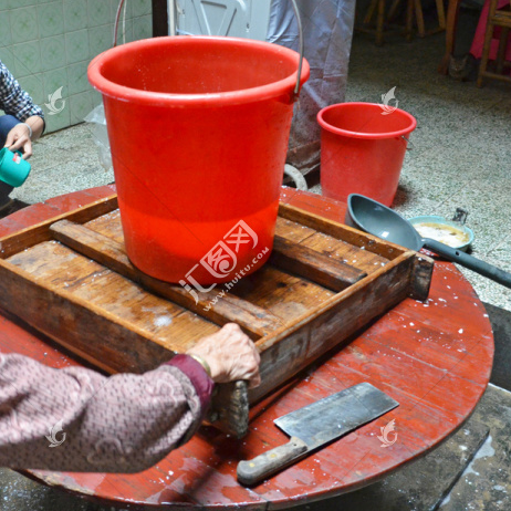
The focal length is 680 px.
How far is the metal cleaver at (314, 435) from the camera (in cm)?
134.1
